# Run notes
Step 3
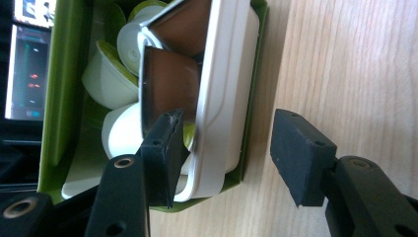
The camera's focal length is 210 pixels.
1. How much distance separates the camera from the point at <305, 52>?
roughly 131 millimeters
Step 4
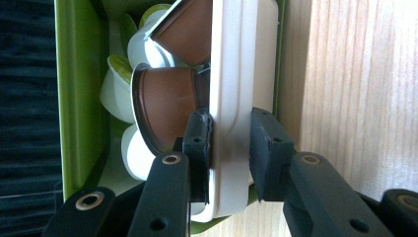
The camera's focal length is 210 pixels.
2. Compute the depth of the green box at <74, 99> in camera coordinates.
roughly 113 millimeters
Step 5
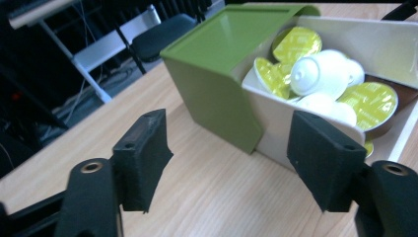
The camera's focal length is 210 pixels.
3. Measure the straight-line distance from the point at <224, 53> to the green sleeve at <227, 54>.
roughly 5 millimeters
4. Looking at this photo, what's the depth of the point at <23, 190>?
roughly 375 millimeters
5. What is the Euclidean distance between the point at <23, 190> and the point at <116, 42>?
roughly 1697 millimeters
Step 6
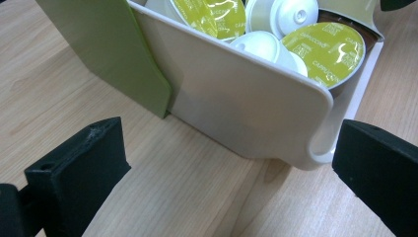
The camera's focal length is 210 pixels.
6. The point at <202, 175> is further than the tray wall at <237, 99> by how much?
roughly 63 millimeters
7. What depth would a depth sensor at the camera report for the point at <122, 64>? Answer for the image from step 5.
roughly 2077 millimeters
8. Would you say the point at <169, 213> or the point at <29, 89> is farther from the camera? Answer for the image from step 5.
the point at <29, 89>
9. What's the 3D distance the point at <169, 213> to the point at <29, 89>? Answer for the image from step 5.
roughly 2024 millimeters
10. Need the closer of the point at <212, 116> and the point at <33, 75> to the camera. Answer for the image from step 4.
the point at <212, 116>
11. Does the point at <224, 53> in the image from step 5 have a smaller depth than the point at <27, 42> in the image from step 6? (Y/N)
Y
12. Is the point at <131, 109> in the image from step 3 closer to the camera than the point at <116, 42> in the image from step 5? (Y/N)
Y
